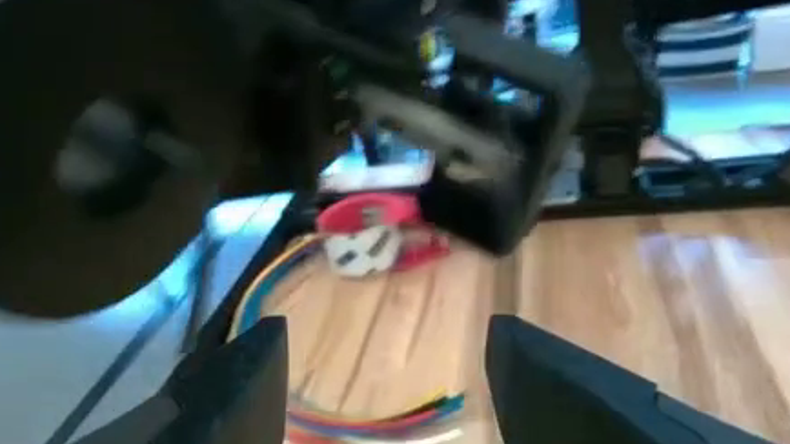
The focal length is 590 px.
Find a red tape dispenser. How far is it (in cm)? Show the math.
Location: (377, 233)
Edge pixels: (368, 194), (393, 268)
Size in pixels = √((393 - 368)² + (268 - 194)²) = 78 px
Physical size ≈ 8.5 cm
Distance = focal length × physical size / size in pixels = 590 × 8.5 / 78 = 64.3 cm
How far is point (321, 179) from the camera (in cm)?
17.0
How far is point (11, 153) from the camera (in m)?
0.090
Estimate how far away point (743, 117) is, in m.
2.292
